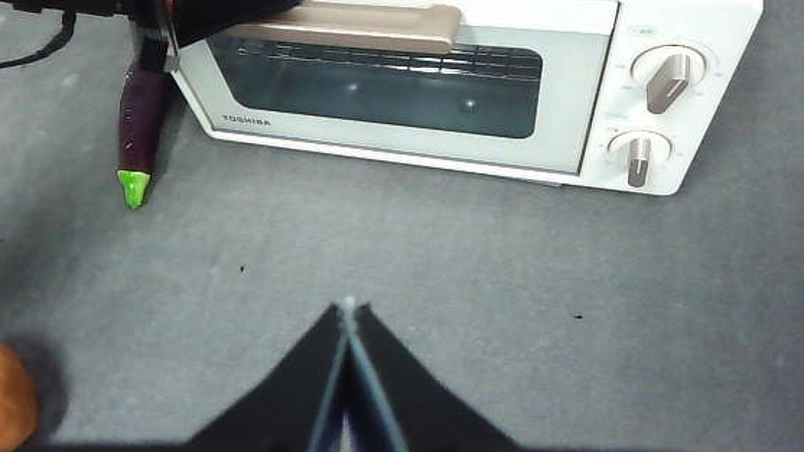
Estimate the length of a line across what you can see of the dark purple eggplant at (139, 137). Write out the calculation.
Actual size ≈ 3.2 cm
Edge pixels: (119, 132), (158, 142)
Size in the image = √((158 - 119)² + (142 - 132)²) = 40 px
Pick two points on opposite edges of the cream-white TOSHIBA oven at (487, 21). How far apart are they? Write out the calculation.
Actual size ≈ 25.3 cm
Edge pixels: (261, 21), (755, 21)
Size in the image = 755 - 261 = 494 px
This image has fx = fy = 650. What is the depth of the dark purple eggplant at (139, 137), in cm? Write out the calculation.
Depth = focal length × actual size / size in the image = 650 × 3.2 / 40 = 52.0 cm
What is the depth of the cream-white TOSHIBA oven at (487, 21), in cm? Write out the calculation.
Depth = focal length × actual size / size in the image = 650 × 25.3 / 494 = 33.3 cm
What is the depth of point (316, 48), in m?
0.44
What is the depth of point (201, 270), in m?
0.51
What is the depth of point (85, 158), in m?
0.58
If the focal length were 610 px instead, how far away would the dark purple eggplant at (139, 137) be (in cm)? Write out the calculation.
Depth = focal length × actual size / size in the image = 610 × 3.2 / 40 = 48.8 cm
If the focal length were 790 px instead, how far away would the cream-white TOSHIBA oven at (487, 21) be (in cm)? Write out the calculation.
Depth = focal length × actual size / size in the image = 790 × 25.3 / 494 = 40.5 cm
